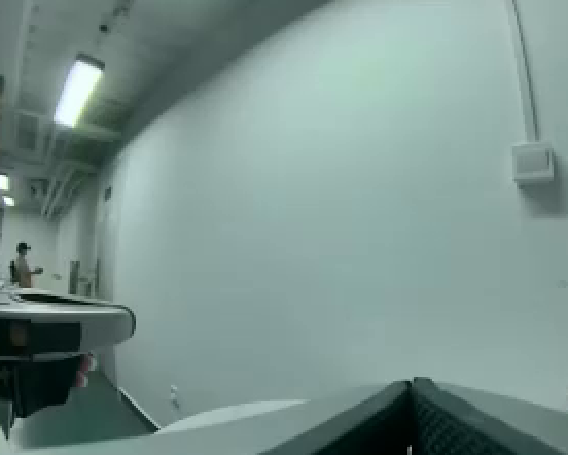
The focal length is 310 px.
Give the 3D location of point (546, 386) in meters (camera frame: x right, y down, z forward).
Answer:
(0.496, 0.339, 0.432)

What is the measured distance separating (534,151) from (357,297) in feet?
1.91

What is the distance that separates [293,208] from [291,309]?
0.33 meters

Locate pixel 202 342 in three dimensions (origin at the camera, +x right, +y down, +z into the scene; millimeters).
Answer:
(-390, 514, 1469)

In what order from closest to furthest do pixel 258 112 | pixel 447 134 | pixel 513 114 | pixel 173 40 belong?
pixel 513 114 → pixel 447 134 → pixel 258 112 → pixel 173 40

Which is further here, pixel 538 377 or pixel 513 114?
pixel 513 114

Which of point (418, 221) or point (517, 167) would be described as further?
point (418, 221)

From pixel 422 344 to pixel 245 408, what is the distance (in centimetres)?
47.0

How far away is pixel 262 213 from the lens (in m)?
1.20

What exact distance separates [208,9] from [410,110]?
5.261 feet

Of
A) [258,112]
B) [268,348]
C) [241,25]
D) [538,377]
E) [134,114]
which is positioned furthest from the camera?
[134,114]

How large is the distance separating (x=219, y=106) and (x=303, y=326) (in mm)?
1184

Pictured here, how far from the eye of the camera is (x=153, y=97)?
102.18 inches

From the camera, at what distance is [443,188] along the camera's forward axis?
2.186ft

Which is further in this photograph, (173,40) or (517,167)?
(173,40)

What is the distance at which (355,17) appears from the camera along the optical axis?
38.79 inches

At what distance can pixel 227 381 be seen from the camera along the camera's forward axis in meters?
1.30

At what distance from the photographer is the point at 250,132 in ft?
4.42

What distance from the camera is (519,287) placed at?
50.5 cm

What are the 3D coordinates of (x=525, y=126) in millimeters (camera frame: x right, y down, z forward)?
(505, -233, 517)

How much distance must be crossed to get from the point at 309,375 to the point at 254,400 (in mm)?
346

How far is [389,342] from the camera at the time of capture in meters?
0.73

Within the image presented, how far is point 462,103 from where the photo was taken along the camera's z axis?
649 millimetres
